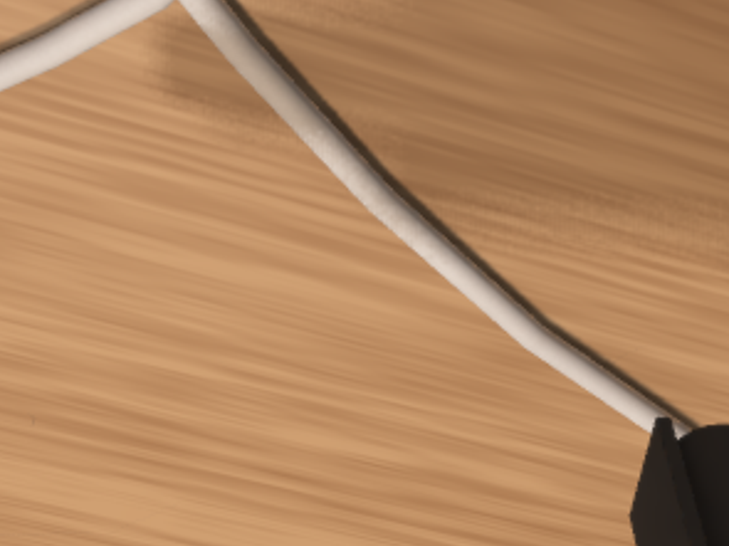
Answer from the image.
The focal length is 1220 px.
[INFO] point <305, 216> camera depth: 22.1 centimeters
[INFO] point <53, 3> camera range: 19.4 centimeters
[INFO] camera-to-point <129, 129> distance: 20.9 centimeters
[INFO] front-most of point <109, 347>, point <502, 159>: point <502, 159>
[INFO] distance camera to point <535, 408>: 25.3 centimeters
